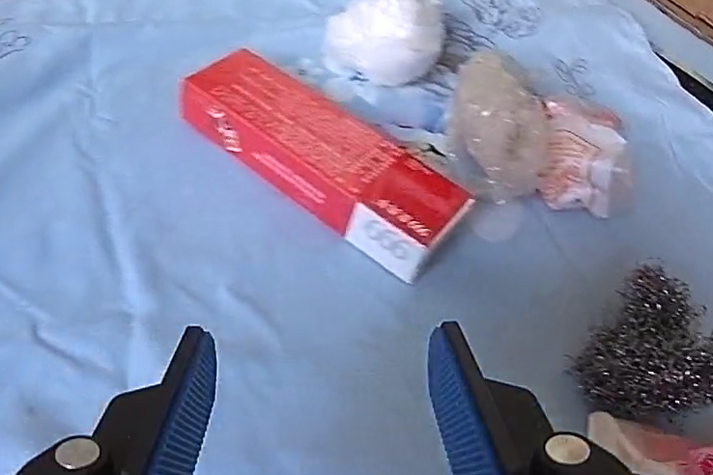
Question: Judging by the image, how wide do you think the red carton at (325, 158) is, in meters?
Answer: About 0.047 meters, judging by the image.

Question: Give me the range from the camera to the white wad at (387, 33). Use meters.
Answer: It's roughly 0.299 meters from the lens.

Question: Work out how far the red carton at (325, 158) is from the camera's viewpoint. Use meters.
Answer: Roughly 0.249 meters from the viewpoint.

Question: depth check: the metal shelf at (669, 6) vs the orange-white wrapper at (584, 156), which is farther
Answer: The more distant is the metal shelf.

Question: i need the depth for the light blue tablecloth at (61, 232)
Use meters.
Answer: That's 0.230 meters.

